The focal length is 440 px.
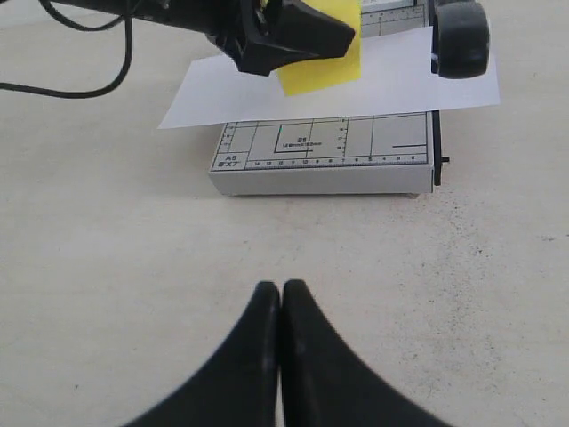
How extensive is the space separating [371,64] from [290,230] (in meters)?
0.17

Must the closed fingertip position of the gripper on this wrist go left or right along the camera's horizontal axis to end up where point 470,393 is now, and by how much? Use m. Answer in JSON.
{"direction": "right", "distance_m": 0.108}

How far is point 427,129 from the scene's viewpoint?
330mm

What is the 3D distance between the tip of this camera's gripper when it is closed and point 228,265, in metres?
0.23

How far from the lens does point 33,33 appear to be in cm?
73.0

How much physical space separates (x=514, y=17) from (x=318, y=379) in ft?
1.56

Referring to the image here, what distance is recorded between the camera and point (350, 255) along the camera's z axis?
326 millimetres

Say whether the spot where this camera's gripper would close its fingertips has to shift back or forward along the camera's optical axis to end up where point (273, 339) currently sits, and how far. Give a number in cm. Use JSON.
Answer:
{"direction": "back", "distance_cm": 3.2}

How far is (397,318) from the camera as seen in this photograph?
0.29 meters

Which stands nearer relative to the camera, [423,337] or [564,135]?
[423,337]

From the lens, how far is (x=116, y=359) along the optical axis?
1.067 ft

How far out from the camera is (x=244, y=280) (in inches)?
13.28

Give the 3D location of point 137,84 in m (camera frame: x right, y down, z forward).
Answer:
(-0.182, -0.139, 0.551)

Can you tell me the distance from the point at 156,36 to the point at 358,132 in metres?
0.40

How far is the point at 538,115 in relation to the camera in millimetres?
358

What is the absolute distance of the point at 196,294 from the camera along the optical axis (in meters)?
0.34

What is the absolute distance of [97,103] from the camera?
547mm

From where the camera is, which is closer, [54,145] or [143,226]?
[143,226]

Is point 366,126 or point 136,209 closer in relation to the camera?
point 366,126

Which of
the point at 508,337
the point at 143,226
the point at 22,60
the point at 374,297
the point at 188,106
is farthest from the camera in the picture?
the point at 22,60

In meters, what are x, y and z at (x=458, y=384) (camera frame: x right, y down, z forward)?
(0.102, 0.110, 0.257)

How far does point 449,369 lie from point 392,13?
1.070 ft

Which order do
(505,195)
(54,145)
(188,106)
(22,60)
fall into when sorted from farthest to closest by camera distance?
(22,60)
(54,145)
(188,106)
(505,195)

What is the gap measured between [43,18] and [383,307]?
746 mm

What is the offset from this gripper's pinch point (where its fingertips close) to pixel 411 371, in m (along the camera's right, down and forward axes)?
(0.078, 0.075, 0.148)

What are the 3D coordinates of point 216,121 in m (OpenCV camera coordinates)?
(-0.061, -0.067, 0.403)

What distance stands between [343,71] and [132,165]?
0.24 m
